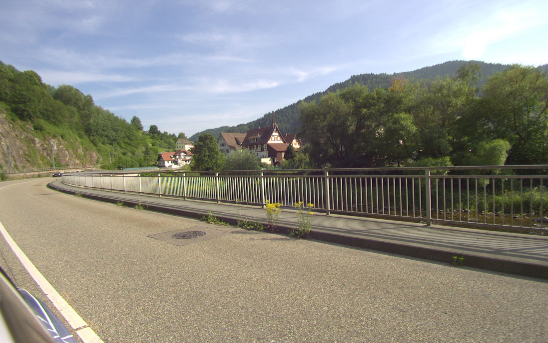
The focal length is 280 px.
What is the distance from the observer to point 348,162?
154 ft

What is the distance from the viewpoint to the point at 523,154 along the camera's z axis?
35082 mm

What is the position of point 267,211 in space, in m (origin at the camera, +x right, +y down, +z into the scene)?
(-0.06, 1.18, 8.55)

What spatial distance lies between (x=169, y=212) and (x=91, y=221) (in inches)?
93.3

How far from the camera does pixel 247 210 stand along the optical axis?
889 centimetres

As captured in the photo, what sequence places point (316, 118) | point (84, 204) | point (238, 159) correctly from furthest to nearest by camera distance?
point (238, 159) → point (316, 118) → point (84, 204)

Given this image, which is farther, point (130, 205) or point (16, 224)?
point (130, 205)

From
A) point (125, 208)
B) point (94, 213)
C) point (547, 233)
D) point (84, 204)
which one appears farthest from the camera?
point (84, 204)

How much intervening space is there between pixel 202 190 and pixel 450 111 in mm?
37313

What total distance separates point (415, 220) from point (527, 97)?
138 feet

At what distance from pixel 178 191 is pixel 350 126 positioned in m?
34.7

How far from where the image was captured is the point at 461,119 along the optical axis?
38518mm

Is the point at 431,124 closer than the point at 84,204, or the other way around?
the point at 84,204

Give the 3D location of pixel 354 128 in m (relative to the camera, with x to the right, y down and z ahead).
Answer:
(12.75, -6.10, 42.87)

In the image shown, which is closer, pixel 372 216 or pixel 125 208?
pixel 372 216

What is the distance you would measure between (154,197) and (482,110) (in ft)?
138

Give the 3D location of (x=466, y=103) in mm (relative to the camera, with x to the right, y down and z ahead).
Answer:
(27216, -8960, 39419)

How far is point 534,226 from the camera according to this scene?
15.9ft

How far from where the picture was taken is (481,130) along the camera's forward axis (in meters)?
42.4

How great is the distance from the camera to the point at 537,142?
34.7 m

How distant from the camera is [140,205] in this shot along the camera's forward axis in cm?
1177

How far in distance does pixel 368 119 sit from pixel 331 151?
14.5 m

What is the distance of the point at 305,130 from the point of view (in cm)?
5228
